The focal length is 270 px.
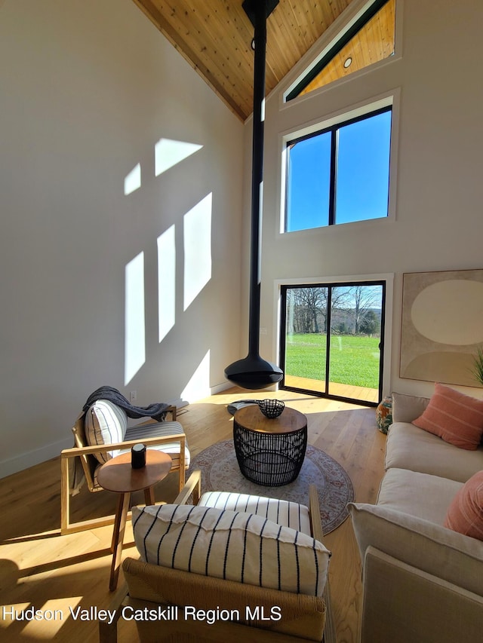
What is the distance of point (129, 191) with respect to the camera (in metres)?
3.42

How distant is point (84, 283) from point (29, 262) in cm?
52

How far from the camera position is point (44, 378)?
107 inches

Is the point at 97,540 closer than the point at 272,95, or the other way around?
the point at 97,540

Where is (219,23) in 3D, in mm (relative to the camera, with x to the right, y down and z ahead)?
(-327, -4379, 3939)

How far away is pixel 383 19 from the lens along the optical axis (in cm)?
426

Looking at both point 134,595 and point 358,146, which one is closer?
point 134,595

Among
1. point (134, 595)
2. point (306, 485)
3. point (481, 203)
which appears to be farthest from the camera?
point (481, 203)

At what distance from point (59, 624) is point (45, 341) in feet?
7.19

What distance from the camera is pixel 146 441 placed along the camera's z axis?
1945 millimetres

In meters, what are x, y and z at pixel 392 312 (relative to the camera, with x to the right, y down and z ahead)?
(2.29, -0.14, 4.08)

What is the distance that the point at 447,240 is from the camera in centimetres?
371

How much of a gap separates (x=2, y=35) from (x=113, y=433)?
11.8ft

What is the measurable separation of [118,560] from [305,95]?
21.5 feet

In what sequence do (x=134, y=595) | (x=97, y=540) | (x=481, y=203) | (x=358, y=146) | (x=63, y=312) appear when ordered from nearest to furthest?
(x=134, y=595)
(x=97, y=540)
(x=63, y=312)
(x=481, y=203)
(x=358, y=146)

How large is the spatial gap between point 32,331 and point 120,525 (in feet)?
6.56

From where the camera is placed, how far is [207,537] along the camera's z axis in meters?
0.81

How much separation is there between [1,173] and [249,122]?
4.71 meters

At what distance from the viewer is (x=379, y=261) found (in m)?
4.19

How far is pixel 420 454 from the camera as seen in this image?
2.02m

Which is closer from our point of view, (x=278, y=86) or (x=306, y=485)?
(x=306, y=485)

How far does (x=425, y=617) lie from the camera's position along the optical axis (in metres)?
0.95

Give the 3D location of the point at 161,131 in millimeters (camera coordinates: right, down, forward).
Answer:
(-1137, -2691, 3795)
